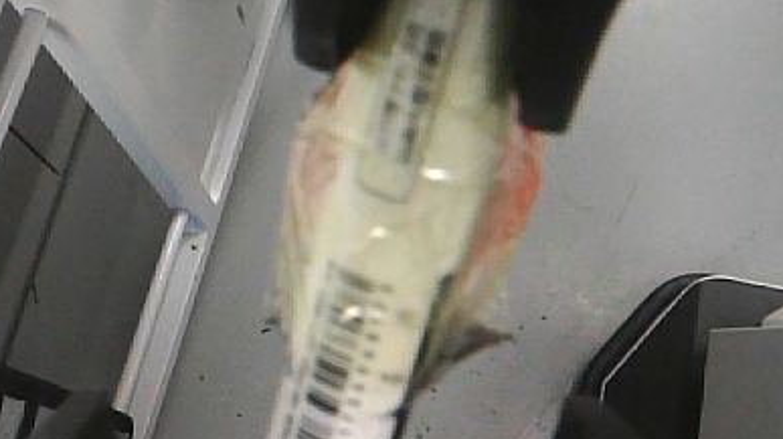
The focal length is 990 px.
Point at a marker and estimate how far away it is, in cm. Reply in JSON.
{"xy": [393, 241], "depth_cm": 9.6}
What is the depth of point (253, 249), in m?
1.103
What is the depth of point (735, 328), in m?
0.813
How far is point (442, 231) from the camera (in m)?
0.095
